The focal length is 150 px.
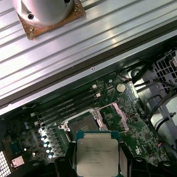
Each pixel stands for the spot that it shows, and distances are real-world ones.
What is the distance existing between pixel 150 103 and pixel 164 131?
69 millimetres

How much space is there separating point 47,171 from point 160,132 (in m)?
0.31

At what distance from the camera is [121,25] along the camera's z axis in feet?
1.21

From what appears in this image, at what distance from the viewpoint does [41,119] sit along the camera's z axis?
1.065 ft

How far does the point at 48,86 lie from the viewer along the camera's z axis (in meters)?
0.18

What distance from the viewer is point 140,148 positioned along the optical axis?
0.32 m

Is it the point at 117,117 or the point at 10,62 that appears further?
the point at 10,62

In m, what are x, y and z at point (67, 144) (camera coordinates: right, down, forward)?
(-0.046, 0.125, 0.323)

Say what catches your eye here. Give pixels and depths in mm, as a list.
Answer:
- cpu (96, 156): 144 mm

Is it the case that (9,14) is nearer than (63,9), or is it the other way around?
(63,9)

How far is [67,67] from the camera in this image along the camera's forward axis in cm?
35.8

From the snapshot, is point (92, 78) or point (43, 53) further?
point (43, 53)

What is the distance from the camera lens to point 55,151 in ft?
1.05

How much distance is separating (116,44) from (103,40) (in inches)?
1.31

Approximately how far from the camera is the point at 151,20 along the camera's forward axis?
1.206ft

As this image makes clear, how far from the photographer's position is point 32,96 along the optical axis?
184 millimetres

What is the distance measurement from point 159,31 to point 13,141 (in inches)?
13.77

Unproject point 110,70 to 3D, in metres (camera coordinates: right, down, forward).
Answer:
(0.048, -0.038, 0.311)
